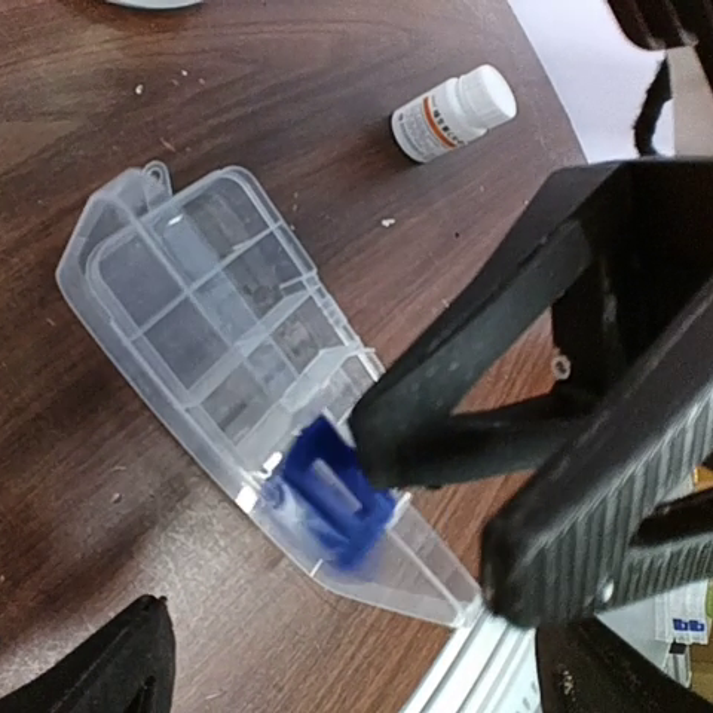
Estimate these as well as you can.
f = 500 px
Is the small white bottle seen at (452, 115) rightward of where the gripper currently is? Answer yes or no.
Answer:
yes
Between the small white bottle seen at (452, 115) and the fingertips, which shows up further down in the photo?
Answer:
the fingertips
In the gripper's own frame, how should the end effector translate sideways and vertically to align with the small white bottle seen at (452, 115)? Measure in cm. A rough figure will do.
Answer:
4 cm to the right, 11 cm up
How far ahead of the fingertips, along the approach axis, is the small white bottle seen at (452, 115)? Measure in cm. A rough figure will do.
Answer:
18 cm
